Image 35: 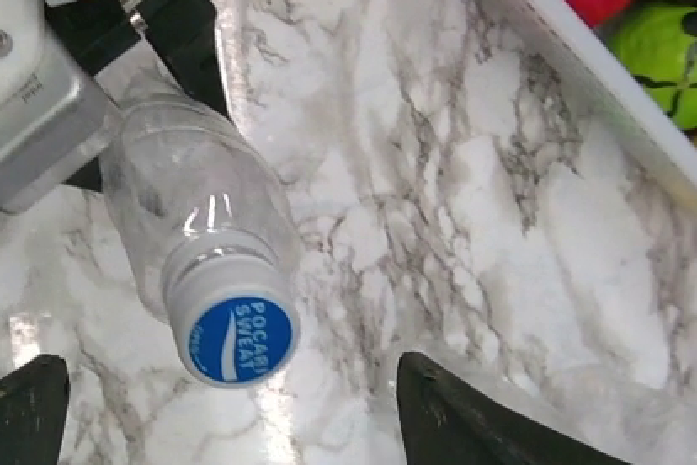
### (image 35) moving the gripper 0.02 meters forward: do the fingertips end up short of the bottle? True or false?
true

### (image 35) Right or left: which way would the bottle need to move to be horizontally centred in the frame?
right

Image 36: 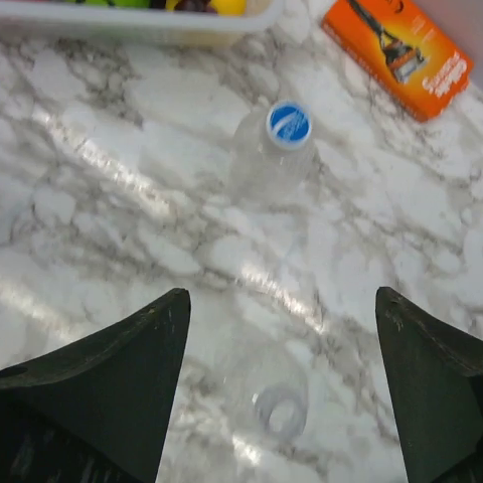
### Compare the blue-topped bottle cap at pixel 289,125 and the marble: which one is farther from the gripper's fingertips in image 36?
the marble

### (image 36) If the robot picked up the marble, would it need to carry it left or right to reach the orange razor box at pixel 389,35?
right

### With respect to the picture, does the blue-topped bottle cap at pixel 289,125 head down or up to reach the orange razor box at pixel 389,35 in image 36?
up

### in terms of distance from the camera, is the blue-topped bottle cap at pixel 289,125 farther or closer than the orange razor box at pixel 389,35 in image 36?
closer

